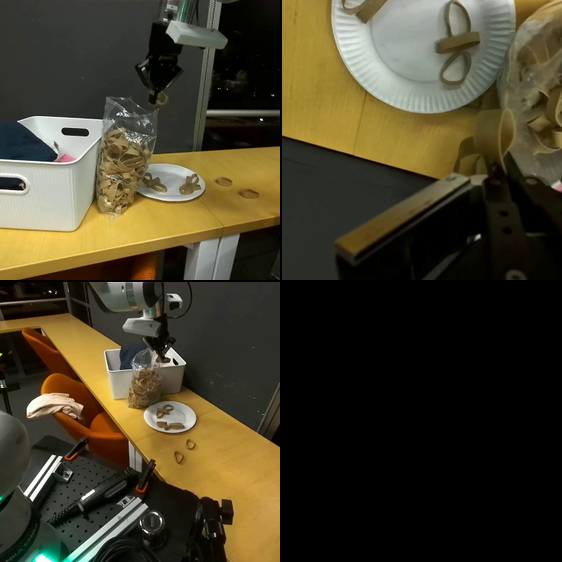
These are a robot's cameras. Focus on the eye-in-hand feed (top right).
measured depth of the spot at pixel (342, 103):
457 millimetres.
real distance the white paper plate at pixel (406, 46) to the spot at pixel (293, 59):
163 millimetres.
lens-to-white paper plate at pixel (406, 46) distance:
384 millimetres.
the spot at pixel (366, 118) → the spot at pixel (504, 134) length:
347 millimetres.
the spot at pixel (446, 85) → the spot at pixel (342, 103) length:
166 millimetres.
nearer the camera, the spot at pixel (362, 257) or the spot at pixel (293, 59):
The spot at pixel (362, 257).
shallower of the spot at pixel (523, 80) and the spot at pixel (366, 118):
The spot at pixel (523, 80).
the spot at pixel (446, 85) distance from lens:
409 millimetres.
